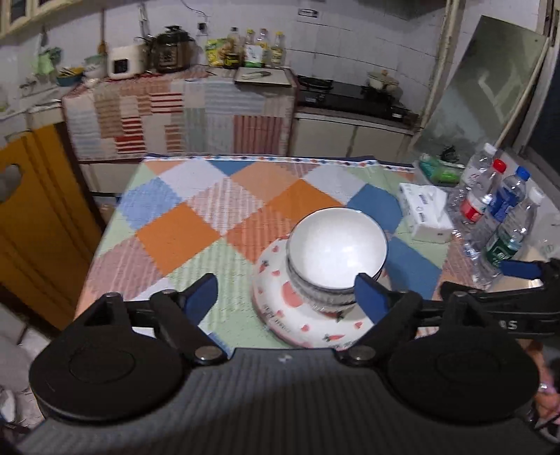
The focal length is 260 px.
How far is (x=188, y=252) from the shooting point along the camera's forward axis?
0.416m

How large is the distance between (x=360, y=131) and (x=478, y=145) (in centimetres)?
70.8

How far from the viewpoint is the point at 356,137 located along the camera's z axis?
4.577 feet

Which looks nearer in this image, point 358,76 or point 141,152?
point 141,152

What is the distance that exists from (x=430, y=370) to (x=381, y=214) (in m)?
0.522

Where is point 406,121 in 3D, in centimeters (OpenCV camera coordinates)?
(72.8, -56.2, 135.1)

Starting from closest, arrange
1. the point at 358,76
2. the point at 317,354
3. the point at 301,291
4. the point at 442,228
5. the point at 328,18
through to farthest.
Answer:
the point at 317,354
the point at 301,291
the point at 442,228
the point at 328,18
the point at 358,76

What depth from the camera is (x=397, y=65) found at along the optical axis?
1.469 m

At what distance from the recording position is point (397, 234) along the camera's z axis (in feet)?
1.629

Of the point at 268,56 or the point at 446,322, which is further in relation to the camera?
the point at 268,56

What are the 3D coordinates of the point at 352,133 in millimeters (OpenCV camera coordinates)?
(389, -465, 1376)

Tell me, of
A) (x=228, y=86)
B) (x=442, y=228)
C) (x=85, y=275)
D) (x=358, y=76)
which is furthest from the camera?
(x=358, y=76)

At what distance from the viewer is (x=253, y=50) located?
130.6cm

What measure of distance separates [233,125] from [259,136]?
0.504 feet

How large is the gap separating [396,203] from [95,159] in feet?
5.296

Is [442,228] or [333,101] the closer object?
[442,228]

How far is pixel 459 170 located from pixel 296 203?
0.411 metres

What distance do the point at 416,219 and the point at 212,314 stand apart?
40.8cm

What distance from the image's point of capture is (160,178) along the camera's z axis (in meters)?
0.548

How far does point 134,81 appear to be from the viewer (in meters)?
1.114

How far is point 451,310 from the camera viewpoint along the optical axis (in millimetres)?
76

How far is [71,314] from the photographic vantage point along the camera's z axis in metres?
0.443

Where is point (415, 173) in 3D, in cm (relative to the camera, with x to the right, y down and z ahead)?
(34.9, -11.2, 62.1)
